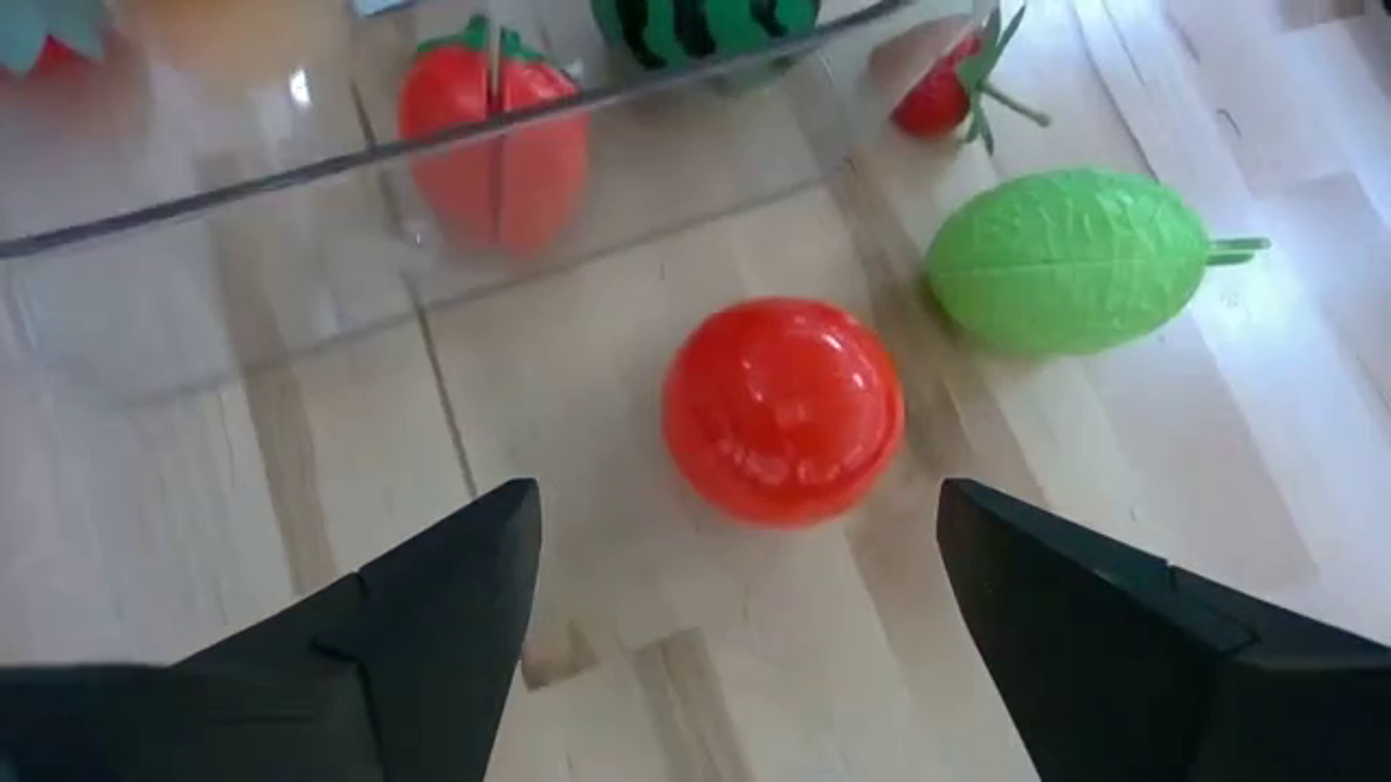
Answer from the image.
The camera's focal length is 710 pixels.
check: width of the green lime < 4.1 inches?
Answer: yes
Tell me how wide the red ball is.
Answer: 2.1 inches
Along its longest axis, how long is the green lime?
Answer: 2.5 inches
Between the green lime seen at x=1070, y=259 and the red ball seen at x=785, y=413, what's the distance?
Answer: 3.1 inches
